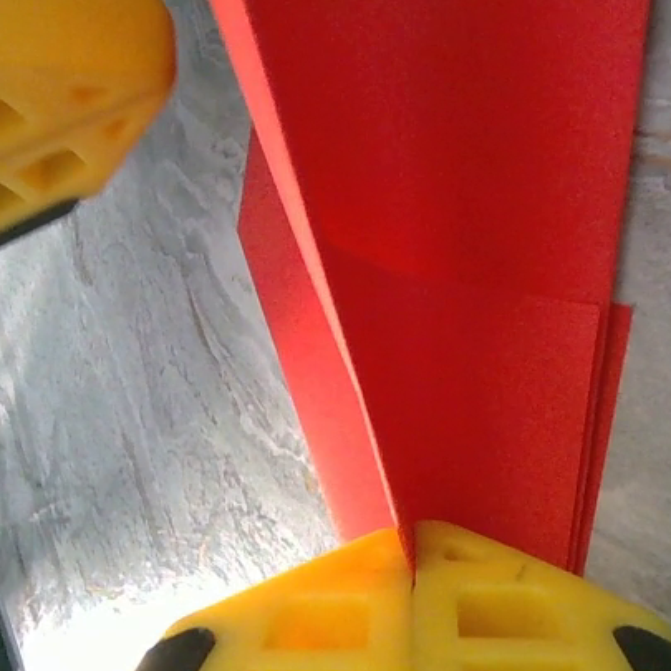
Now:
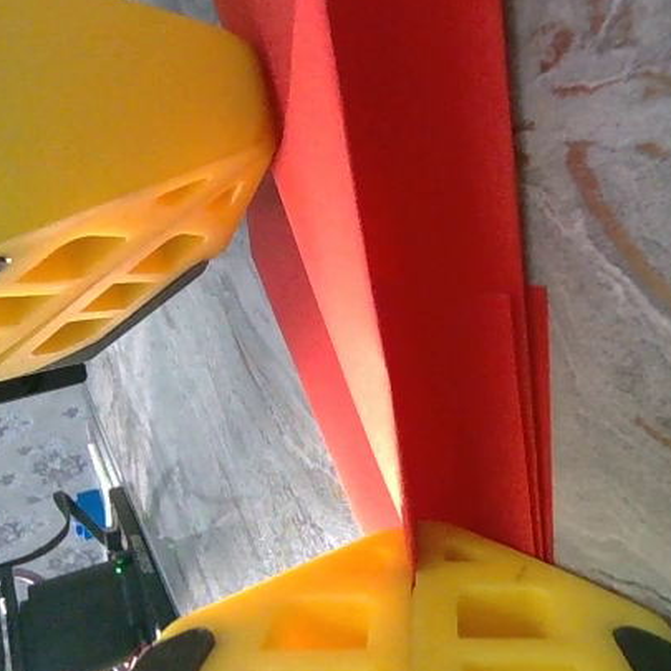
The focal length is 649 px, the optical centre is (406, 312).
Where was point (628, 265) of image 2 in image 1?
out of view
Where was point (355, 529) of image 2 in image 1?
[327, 524]
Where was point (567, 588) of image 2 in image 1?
on the gripper
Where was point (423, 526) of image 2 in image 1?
on the gripper
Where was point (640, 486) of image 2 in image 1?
out of view
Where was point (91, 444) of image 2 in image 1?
out of view
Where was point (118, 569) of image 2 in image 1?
out of view
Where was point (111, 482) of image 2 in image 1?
out of view
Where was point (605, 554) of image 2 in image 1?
out of view
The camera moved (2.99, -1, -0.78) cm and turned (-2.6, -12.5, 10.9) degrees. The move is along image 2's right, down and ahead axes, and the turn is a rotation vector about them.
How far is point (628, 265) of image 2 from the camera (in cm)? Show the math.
Match in image 1: out of view, so can't triangulate
Depth by eye ≈ 6.5 cm
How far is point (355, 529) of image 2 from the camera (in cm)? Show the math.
Match in image 1: (327, 524)
Lens distortion: small
Corrected for the turn = (327, 524) rotated by (2.6, 12.5, -10.9) degrees = (507, 490)
Parallax in x = 507 − 355 = 152 px
Pixels from centre = 507 − 406 = 101 px
Depth = (focal length × move right − pixels from centre × move ahead) / parallax = (649 × 2.99 − 101 × (-0.78)) / 152 = (1940.51 − (-78.78)) / 152 = 2019.29 / 152 = 13.3 cm
